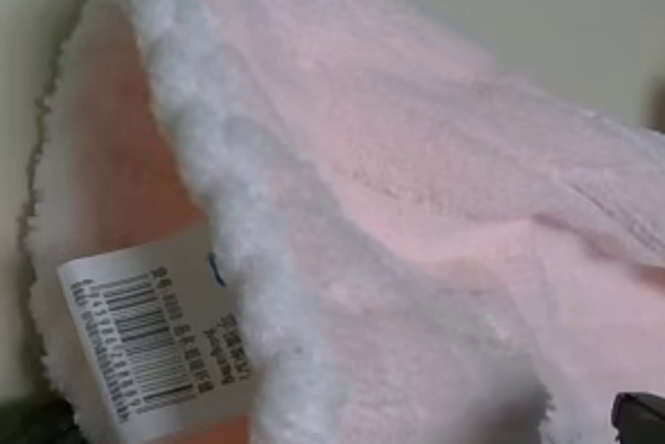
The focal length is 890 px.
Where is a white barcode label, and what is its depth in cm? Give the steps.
Pixel: (152, 334)
Edge pixels: (131, 249), (195, 430)
Size in the image = √((195 − 131)² + (430 − 249)²) = 192 px
Actual size ≈ 2.5 cm
Distance from the camera = focal length × actual size / size in the image = 890 × 2.5 / 192 = 11.6 cm
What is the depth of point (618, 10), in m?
0.29
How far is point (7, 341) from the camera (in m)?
0.13
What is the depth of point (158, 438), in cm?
11.1
